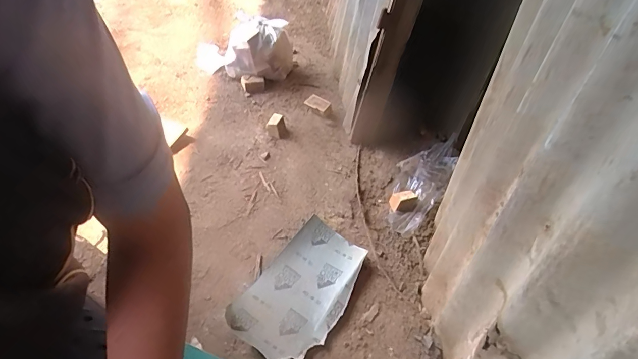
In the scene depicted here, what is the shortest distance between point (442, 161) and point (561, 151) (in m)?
0.501

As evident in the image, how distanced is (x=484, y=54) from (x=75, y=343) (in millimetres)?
720

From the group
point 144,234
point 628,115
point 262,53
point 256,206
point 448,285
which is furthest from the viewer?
point 262,53

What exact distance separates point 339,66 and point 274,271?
1.903 ft

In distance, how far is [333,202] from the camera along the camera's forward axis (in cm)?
72.8

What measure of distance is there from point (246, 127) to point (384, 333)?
512mm

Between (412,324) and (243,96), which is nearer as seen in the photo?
(412,324)

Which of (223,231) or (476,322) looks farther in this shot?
(223,231)

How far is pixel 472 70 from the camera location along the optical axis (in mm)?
730

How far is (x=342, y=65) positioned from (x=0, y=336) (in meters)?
0.803

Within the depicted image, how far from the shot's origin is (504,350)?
1.215 feet

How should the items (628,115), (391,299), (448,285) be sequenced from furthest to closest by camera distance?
(391,299), (448,285), (628,115)

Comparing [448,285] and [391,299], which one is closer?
[448,285]

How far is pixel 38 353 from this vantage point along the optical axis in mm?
413

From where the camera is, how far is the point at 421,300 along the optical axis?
2.049 ft

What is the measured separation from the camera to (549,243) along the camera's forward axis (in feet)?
1.054

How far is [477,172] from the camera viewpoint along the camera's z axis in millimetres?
501

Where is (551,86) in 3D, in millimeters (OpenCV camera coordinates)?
(209, -84, 351)

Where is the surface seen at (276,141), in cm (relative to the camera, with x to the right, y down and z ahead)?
(-9.0, -8.1, 82.6)

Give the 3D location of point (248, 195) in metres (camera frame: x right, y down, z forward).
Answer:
(-0.132, 0.030, 0.725)

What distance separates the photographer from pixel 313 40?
114.6 centimetres

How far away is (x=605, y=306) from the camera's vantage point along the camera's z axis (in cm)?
27.4

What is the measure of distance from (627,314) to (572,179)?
3.90 inches
